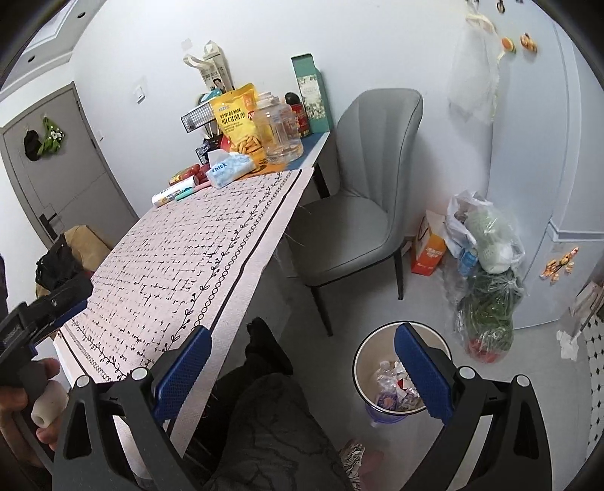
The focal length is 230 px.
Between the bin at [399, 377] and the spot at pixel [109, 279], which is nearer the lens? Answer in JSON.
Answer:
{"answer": "spot at pixel [109, 279]"}
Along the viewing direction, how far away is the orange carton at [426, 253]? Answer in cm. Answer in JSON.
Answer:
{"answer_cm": 100.1}
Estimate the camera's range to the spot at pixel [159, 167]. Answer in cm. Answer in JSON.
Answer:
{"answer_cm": 132.4}
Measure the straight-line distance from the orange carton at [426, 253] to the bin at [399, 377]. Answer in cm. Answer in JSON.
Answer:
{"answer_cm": 61.8}
